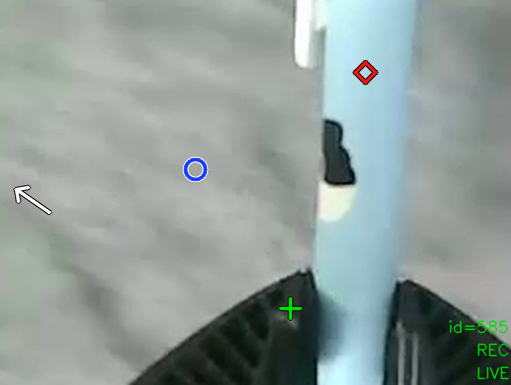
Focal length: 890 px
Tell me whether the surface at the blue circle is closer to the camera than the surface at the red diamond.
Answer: no
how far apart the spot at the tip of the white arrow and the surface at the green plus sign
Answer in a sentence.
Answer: A string stretched from the spot at the tip of the white arrow to the surface at the green plus sign would measure 84 millimeters.
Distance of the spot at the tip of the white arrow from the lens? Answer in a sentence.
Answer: From the lens, the spot at the tip of the white arrow is about 187 millimeters away.
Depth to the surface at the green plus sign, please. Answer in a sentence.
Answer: The z-distance from the camera to the surface at the green plus sign is 122 millimeters.
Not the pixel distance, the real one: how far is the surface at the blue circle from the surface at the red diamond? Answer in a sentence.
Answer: Going straight from the surface at the blue circle to the surface at the red diamond covers 69 millimeters.
